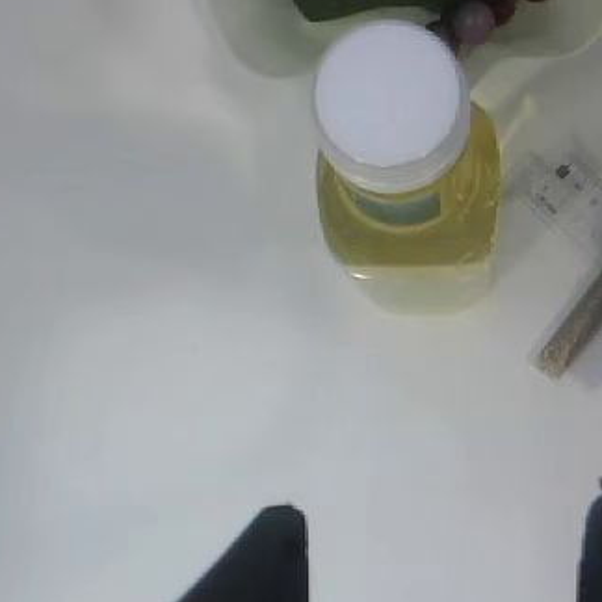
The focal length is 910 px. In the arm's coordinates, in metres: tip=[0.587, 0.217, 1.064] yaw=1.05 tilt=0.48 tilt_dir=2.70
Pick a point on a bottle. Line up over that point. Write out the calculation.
Bottle: at (407, 143)
Spot straight below the gripper: (461, 470)
Offset right in the image ≈ -0.012 m
Offset up in the image ≈ 0.088 m
Image right, in the arm's axes = (cos(yaw), sin(yaw)) = (cos(1.05), sin(1.05)) = (0.498, 0.867)
Image up, in the arm's axes = (-sin(yaw), cos(yaw)) = (-0.867, 0.498)
Move = offset right * image right + offset up * image up = -0.012 * (0.498, 0.867) + 0.088 * (-0.867, 0.498) = (-0.082, 0.033) m
New position = tip + move = (0.587, 0.217) + (-0.082, 0.033) = (0.505, 0.250) m
Distance to move = sqrt((-0.082)^2 + 0.033^2) = 0.088 m
Lined up to begin with (within 0.02 m)? 0.088 >= 0.02, so no
